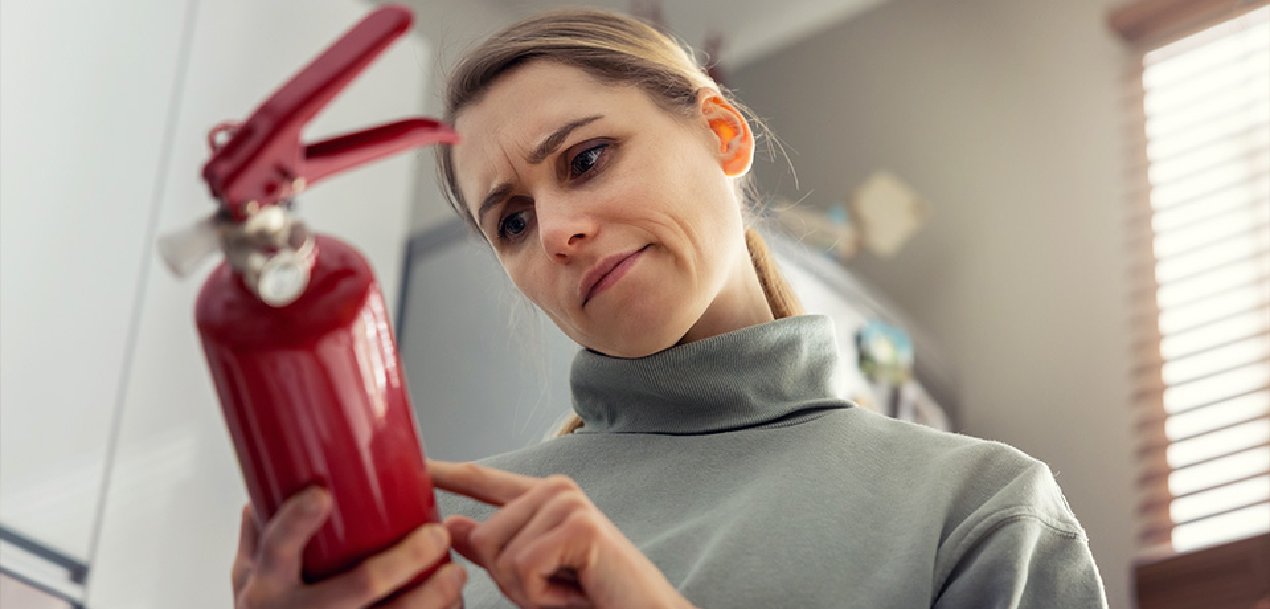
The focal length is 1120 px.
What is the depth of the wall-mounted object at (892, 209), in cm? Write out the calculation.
Edge pixels: (913, 188), (860, 246)
True size: about 19.5 cm
Size in the image = sqrt((913 - 860)^2 + (246 - 188)^2) = 79 px
Distance from the camera = focal length * true size / size in the image = 1120 * 19.5 / 79 = 276.5 cm
